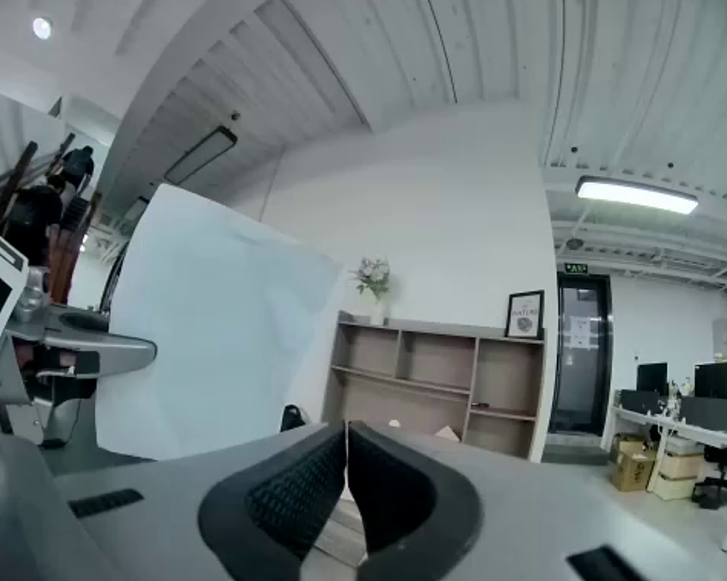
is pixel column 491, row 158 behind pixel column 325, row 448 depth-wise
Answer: Yes.
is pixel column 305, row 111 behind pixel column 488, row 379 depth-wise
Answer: Yes.
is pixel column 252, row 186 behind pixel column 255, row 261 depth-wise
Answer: Yes.
